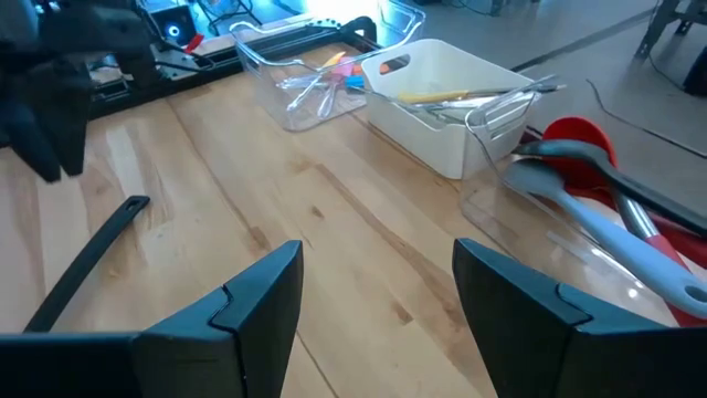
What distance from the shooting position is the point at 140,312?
1.034ft

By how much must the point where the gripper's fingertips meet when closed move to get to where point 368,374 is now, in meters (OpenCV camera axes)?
(0.003, 0.118, 0.164)

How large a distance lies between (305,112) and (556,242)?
36.9 centimetres

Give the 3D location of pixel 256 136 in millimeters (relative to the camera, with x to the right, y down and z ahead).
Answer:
(-130, -82, 498)

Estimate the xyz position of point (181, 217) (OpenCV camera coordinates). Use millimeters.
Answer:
(-186, 24, 394)

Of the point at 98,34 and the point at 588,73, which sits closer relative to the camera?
the point at 98,34

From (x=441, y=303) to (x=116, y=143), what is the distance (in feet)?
1.566

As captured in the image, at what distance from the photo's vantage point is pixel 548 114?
1.444 feet

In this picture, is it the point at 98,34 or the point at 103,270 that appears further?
the point at 103,270

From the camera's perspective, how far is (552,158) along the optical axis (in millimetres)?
357

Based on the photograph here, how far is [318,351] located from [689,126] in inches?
99.01

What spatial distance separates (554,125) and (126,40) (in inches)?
16.25

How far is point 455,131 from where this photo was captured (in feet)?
1.231

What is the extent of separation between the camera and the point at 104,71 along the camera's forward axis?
0.621 m

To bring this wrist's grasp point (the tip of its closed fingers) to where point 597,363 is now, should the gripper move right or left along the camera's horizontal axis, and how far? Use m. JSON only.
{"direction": "right", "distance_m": 0.027}

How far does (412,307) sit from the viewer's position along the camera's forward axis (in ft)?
1.021

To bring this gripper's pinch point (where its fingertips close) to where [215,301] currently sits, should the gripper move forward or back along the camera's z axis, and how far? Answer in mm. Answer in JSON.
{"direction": "back", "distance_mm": 41}

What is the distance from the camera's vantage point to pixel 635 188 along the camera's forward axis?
0.281 metres

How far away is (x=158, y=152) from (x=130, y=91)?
0.158 metres

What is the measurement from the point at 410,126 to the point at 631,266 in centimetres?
25.3

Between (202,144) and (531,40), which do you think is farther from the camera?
(531,40)

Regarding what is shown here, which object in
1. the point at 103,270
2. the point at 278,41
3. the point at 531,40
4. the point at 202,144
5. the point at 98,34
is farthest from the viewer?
the point at 531,40

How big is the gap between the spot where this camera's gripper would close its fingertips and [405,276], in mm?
235

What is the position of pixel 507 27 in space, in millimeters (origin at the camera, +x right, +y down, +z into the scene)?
(1298, -1393, 2953)

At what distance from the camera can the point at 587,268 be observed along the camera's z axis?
13.08 inches

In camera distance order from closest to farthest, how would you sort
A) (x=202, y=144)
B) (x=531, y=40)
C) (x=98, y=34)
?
(x=98, y=34) < (x=202, y=144) < (x=531, y=40)

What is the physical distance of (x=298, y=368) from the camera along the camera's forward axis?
10.96 inches
